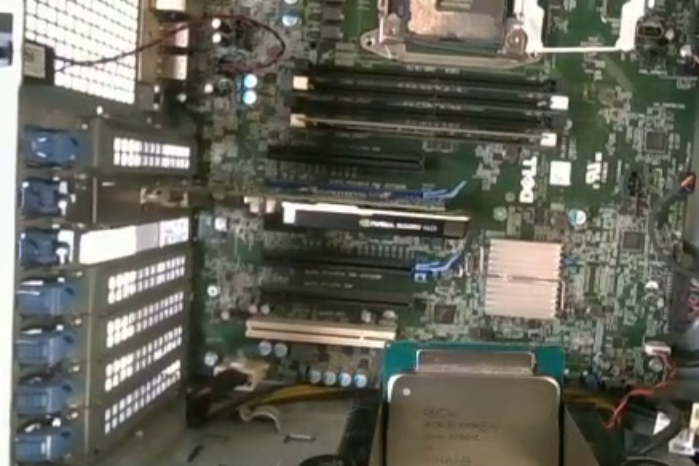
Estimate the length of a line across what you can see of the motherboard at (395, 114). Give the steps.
Physical span: about 29.1 cm
Edges: (192, 114), (695, 114)
Apparent span = 695 - 192 = 503 px
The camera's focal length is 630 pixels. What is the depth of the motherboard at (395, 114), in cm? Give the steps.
Distance = focal length * physical span / apparent span = 630 * 29.1 / 503 = 36.4 cm
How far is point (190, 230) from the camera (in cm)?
37.1
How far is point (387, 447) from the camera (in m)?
0.158
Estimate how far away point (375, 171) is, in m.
0.367
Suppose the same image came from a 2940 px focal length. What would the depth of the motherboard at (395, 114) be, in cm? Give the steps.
Distance = focal length * physical span / apparent span = 2940 * 29.1 / 503 = 170.1 cm
